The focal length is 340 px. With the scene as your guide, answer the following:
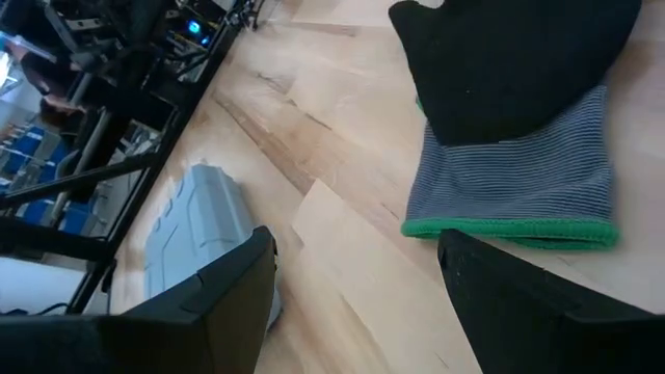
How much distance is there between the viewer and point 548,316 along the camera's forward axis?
62mm

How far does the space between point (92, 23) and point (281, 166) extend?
313 mm

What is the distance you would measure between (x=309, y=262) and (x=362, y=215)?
5.3 centimetres

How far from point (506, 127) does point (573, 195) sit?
0.040 metres

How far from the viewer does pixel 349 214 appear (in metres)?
0.226

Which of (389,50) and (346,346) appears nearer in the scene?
(346,346)

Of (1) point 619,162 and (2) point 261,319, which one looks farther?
(1) point 619,162

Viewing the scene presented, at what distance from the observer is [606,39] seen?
13.2 centimetres

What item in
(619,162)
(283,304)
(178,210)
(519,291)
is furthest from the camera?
(178,210)

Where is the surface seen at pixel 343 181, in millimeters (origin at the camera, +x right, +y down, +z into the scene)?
(8, -5, 243)

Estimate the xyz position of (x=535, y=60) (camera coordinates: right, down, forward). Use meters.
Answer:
(0.087, -0.054, 0.143)

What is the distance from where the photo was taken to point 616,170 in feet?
0.413

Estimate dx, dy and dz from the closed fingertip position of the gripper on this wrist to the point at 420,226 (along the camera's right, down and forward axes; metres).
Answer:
(0.031, 0.000, 0.050)

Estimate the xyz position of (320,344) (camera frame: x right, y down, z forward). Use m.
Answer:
(-0.007, 0.094, 0.203)

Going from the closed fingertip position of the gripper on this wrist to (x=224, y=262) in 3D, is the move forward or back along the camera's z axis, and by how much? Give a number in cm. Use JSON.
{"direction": "back", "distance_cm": 3.0}

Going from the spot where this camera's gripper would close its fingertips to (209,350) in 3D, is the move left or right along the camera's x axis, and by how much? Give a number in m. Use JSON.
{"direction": "left", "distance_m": 0.032}

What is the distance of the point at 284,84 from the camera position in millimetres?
381

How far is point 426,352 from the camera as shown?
0.155 m

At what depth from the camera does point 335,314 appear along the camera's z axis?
0.668ft

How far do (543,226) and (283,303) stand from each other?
0.178 m

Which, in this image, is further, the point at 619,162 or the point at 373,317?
the point at 373,317

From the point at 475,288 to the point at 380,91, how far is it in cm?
18.9

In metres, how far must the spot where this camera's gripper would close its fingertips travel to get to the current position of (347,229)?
0.114

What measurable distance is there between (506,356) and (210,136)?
1.642 ft

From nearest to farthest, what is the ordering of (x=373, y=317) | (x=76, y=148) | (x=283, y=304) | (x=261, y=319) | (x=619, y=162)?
(x=261, y=319), (x=619, y=162), (x=373, y=317), (x=283, y=304), (x=76, y=148)

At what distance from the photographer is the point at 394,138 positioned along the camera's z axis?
221 mm

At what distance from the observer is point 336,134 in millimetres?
271
